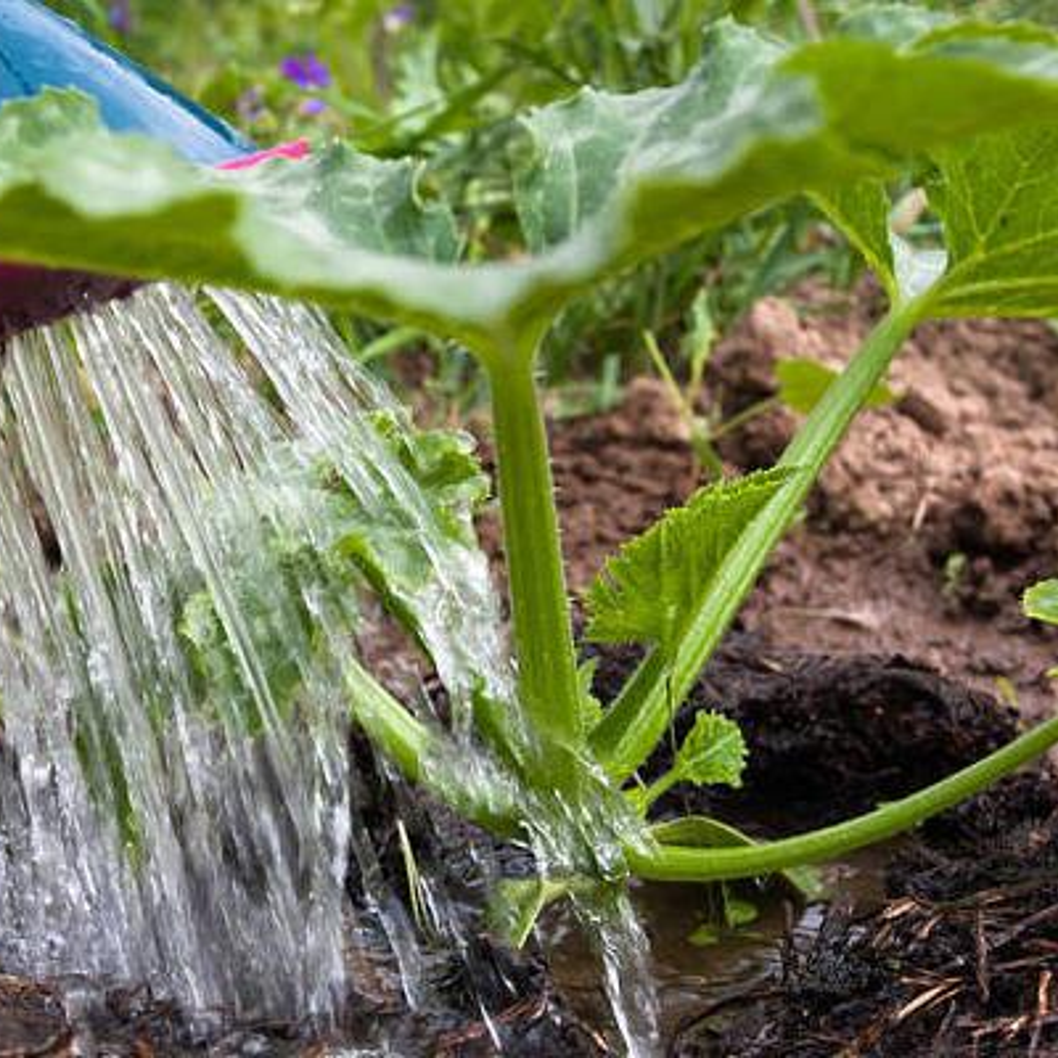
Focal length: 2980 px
**Give me the depth of the plant stem at <874, 821>. [inches] Digits only.**
27.9

**Tell me how far into the scene the spot at pixel <244, 673> sits, measured from the camera. [inches] Digits only.**
28.0

**What's the distance to the small leaf at <675, 562> from the camera position in inches? Digits only.**
27.8

**Distance of the spot at pixel <686, 908> from the lens in inches? Digits only.**
31.5

**depth from camera for the spot at pixel <329, 813>
[inches] Digits only.**
29.1

**What is the distance between the camera and the spot at pixel <99, 900> in inches? Digits only.**
29.4

